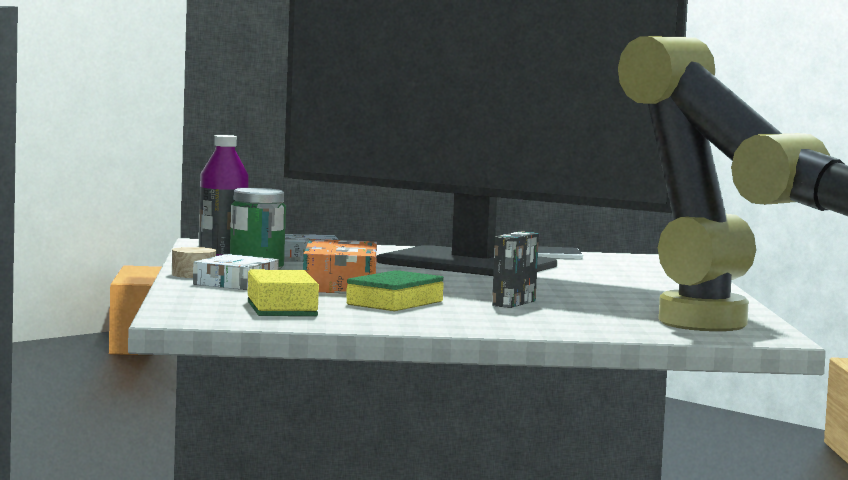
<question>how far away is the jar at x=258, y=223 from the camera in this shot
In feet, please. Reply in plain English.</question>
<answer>The jar at x=258, y=223 sits 8.9 feet from the camera.</answer>
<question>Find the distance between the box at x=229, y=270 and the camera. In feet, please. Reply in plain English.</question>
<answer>From the viewpoint of this photo, the box at x=229, y=270 is 8.4 feet away.</answer>
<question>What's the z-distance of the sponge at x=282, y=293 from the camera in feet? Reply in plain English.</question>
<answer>The sponge at x=282, y=293 lies at roughly 7.8 feet from the camera.</answer>
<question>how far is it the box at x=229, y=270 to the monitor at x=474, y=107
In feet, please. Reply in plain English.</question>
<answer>In the real scene, the box at x=229, y=270 and the monitor at x=474, y=107 are separated by 1.6 feet, point to point.</answer>
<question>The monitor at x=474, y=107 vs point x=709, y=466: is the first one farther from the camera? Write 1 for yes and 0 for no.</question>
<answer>0</answer>
